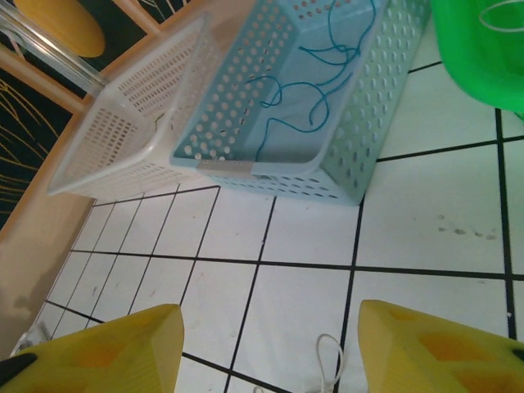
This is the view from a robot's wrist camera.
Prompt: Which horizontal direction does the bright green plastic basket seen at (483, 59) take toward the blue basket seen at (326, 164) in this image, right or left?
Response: left

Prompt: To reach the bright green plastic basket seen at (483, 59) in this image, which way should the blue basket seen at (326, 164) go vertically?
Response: up

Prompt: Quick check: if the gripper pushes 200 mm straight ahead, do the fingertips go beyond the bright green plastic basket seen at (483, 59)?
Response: yes

